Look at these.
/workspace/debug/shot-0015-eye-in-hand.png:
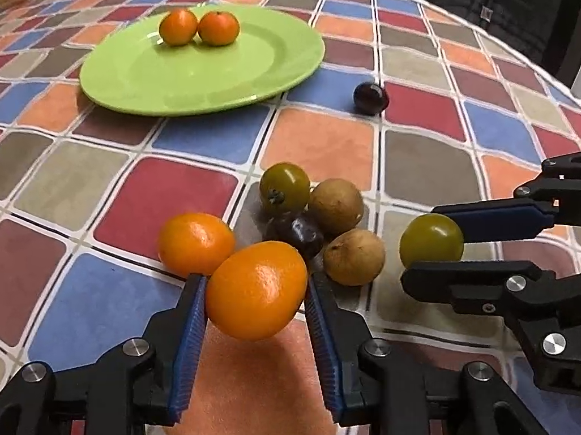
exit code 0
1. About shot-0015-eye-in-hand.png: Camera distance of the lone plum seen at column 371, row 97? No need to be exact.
about 0.23 metres
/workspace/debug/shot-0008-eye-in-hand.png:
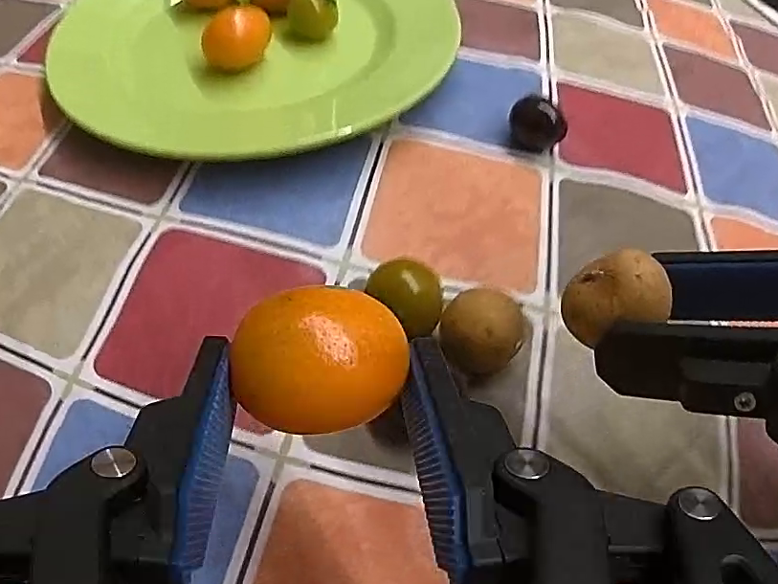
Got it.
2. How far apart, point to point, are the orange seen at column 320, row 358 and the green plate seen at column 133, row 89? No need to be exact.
about 0.21 metres
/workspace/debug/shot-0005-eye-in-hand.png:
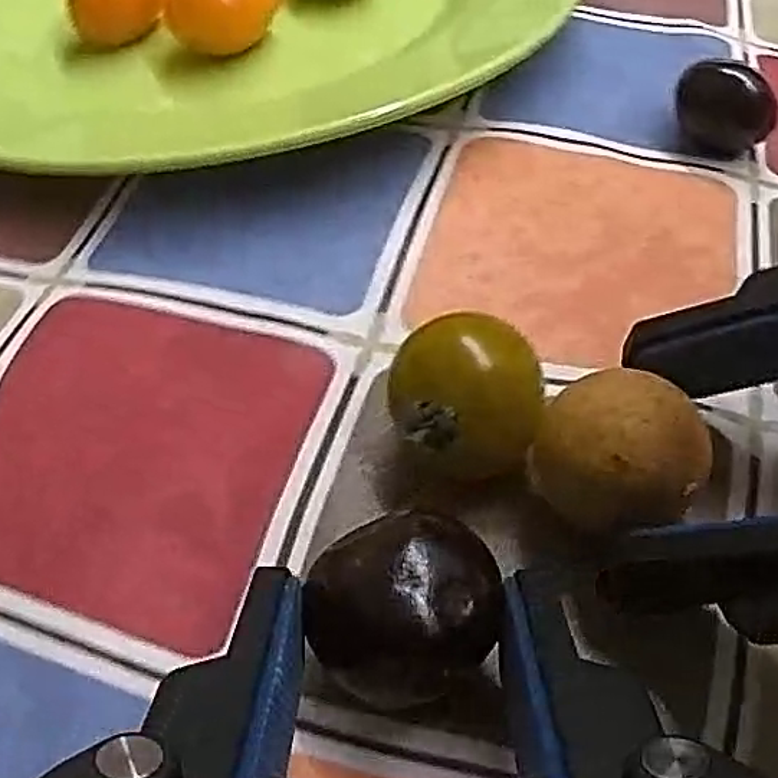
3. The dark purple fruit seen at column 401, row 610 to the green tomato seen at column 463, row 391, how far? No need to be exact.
about 0.04 metres
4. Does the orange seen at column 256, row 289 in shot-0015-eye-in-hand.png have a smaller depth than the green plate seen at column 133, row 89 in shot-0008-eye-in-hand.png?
yes
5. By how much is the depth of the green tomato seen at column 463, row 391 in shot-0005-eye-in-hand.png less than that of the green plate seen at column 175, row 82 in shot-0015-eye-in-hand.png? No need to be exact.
0.14 metres
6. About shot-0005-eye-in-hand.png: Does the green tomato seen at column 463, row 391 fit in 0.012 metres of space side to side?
no
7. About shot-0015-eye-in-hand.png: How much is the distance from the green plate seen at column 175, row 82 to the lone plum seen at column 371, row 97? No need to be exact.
about 0.16 metres
